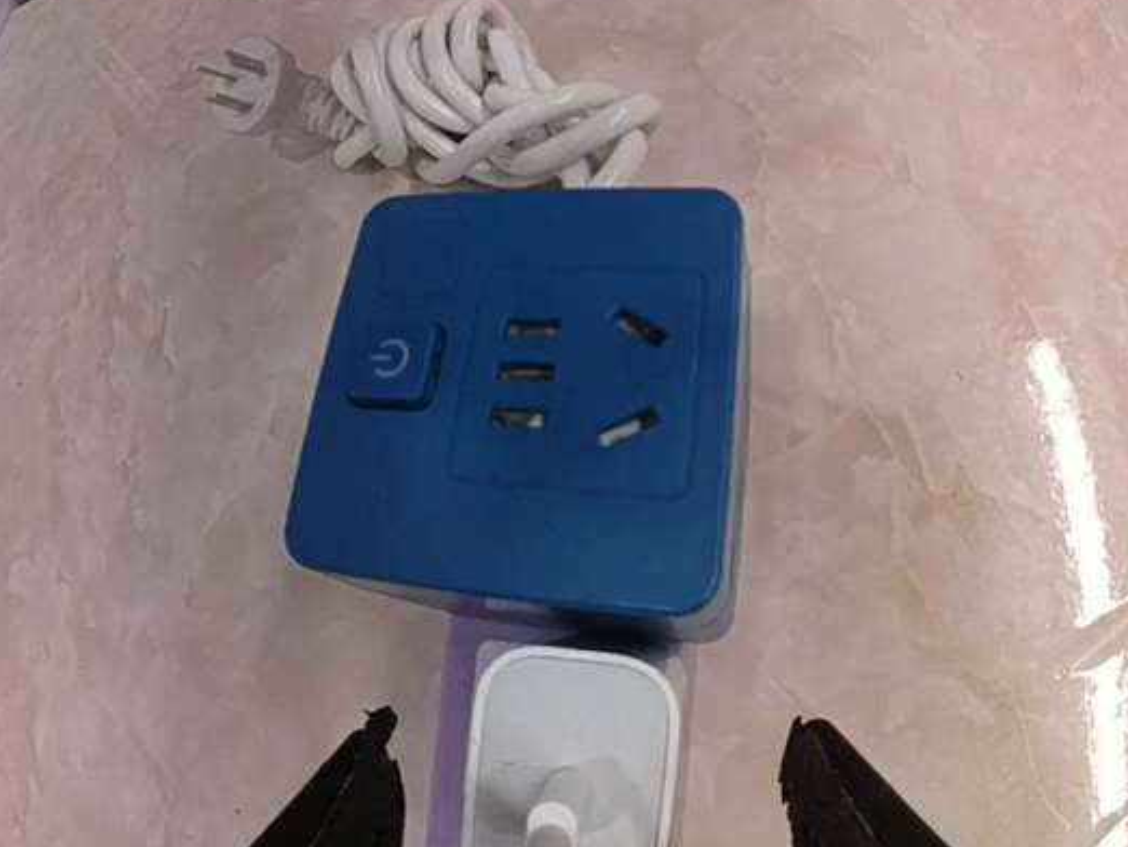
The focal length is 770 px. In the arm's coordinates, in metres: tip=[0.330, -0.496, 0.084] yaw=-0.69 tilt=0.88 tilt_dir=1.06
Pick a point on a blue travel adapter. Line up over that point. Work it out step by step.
Blue travel adapter: pixel (528, 426)
Going straight down, the gripper lands at: (591, 760)
Gap right in the picture ~ -0.004 m
Gap up in the picture ~ 0.042 m
Picture right, in the arm's axes = (cos(yaw), sin(yaw)) = (cos(-0.69), sin(-0.69)) = (0.771, -0.637)
Picture up, in the arm's axes = (-sin(yaw), cos(yaw)) = (0.637, 0.771)
Move = gap right * picture right + gap up * picture up = -0.004 * (0.771, -0.637) + 0.042 * (0.637, 0.771) = (0.024, 0.035) m
Target = tip + move = (0.330, -0.496) + (0.024, 0.035) = (0.354, -0.461) m
Length of the move = sqrt(0.024**2 + 0.035**2) = 0.042 m
Lined up before the move (within 0.02 m)? 0.042 >= 0.02, so no
